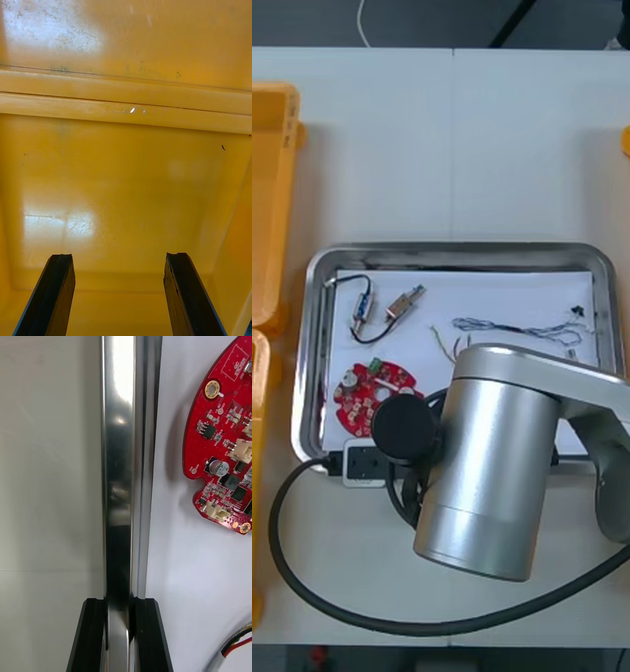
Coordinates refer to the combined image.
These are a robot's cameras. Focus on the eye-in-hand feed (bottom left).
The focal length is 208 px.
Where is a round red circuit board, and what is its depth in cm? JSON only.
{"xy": [226, 457], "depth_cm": 9.8}
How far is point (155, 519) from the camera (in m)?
0.115
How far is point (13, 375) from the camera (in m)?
0.093
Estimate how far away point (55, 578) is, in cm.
12.7
